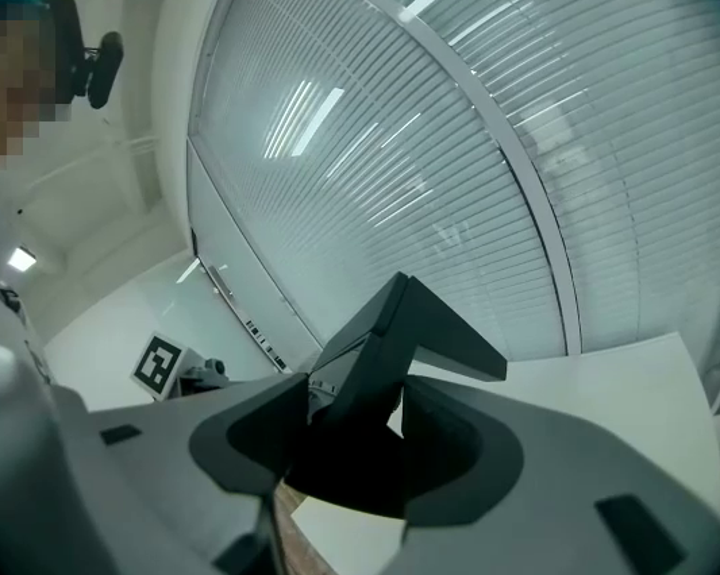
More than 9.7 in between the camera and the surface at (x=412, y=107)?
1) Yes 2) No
1
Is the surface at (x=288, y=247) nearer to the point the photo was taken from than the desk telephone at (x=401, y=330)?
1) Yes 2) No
2
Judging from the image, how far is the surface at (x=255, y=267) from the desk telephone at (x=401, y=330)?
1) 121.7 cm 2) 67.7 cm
1
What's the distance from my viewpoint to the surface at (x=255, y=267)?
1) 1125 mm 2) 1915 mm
1
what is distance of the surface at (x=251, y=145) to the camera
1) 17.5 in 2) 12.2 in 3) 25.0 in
3
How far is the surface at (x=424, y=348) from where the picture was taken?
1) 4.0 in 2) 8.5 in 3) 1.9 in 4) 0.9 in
1
